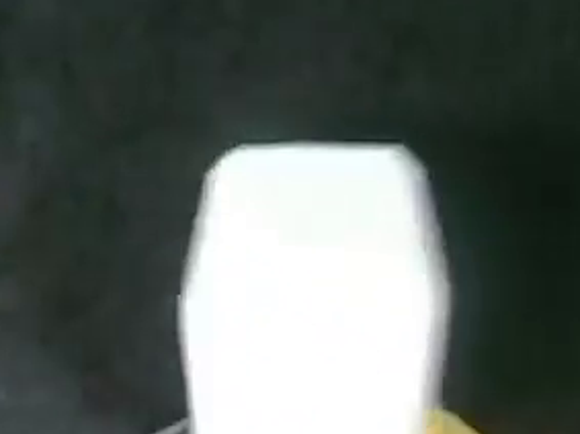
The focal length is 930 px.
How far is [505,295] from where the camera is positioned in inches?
4.32

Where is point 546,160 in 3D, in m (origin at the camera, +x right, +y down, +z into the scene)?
(0.028, -0.006, 0.106)

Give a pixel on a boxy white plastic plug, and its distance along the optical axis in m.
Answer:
(310, 314), 0.089 m

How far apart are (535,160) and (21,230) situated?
60 millimetres

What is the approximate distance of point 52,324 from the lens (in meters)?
0.113

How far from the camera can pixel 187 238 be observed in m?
0.110

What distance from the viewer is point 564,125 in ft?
0.344

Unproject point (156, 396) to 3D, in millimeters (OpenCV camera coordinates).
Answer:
(-17, 22, 115)

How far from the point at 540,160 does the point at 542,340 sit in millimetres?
22

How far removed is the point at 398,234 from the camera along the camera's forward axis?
0.092 meters

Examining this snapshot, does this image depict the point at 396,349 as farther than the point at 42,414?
No

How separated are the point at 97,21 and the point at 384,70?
0.105 ft

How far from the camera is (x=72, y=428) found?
117 millimetres

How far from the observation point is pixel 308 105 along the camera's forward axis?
10.5 centimetres

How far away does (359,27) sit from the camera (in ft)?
0.338

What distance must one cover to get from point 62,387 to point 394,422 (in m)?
0.045

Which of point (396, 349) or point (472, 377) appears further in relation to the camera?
point (472, 377)
